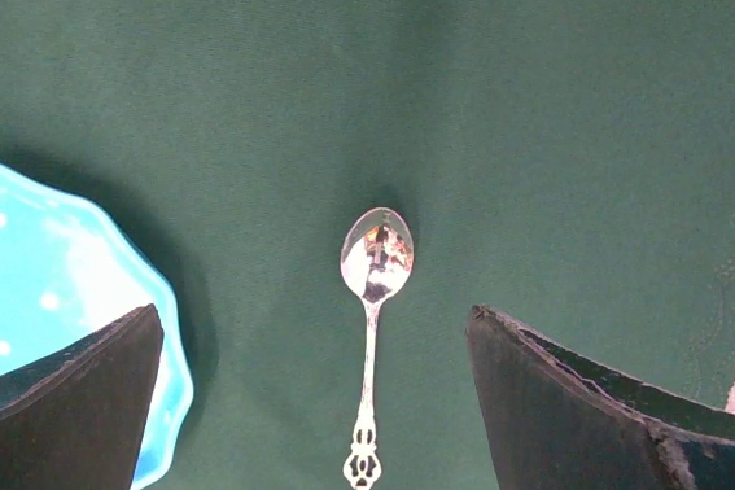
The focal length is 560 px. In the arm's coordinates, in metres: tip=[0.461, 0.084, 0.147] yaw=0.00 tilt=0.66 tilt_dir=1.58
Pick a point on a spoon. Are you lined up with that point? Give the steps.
Spoon: at (376, 253)
Going straight down, the gripper lands at: (317, 230)
Error right in the image ~ 0.027 m
Error up in the image ~ -0.006 m
Image right, in the arm's axes = (cos(yaw), sin(yaw)) = (cos(0.00), sin(0.00)) = (1.000, 0.000)
Image up, in the arm's axes = (-sin(yaw), cos(yaw)) = (0.000, 1.000)
Move = error right * image right + error up * image up = 0.027 * (1.000, 0.000) + (-0.006) * (0.000, 1.000) = (0.027, -0.006) m
New position = tip + move = (0.461, 0.084) + (0.027, -0.006) = (0.488, 0.078) m
Length of the move = sqrt(0.027**2 + (-0.006)**2) = 0.028 m
Lined up (within 0.02 m)? 0.028 >= 0.02, so no
